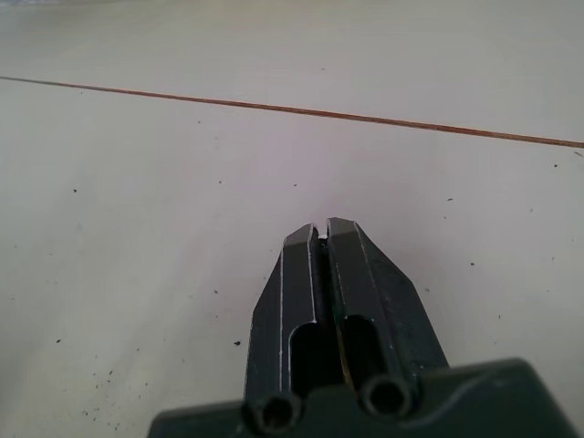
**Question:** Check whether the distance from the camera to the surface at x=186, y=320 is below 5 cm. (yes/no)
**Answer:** no

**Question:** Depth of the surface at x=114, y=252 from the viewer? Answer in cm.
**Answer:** roughly 14 cm

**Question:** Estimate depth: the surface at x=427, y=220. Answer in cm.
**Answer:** roughly 12 cm

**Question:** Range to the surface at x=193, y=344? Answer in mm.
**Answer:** roughly 107 mm

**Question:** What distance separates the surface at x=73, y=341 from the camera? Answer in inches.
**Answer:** roughly 5 in

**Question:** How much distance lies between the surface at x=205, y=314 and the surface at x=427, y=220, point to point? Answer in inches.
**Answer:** roughly 3 in

